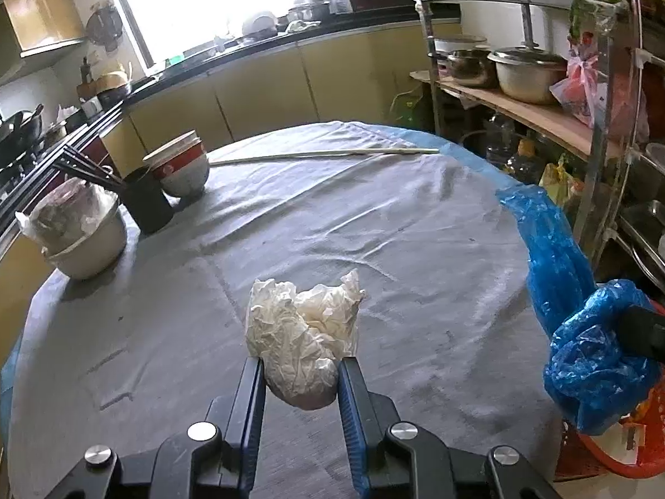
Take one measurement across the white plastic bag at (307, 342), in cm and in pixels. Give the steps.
Real size ≈ 4.2 cm
Edge pixels: (302, 292), (315, 409)
Apparent size = √((315 - 302)² + (409 - 292)²) = 118 px
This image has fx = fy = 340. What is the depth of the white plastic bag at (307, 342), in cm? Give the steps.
Distance = focal length · real size / apparent size = 340 · 4.2 / 118 = 12.1 cm
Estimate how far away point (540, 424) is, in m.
0.202
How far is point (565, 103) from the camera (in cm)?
51.1
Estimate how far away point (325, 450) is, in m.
0.247
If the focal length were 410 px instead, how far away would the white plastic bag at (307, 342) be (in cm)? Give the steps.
Distance = focal length · real size / apparent size = 410 · 4.2 / 118 = 14.6 cm
